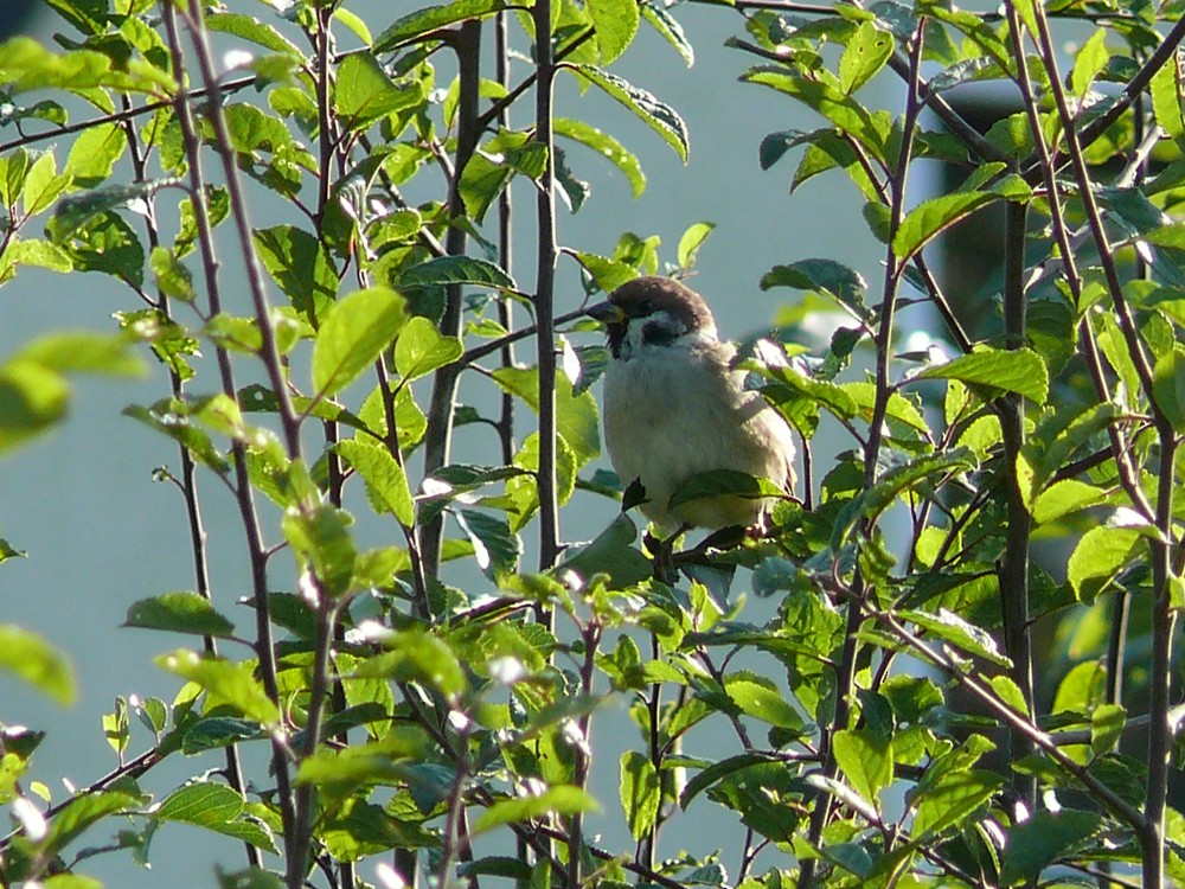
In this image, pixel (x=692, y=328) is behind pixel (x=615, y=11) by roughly 12.9 inches.
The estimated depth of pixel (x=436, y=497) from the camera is 24.5 inches.
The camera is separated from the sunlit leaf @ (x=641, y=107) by 27.0 inches.
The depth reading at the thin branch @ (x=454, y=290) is 28.6 inches.
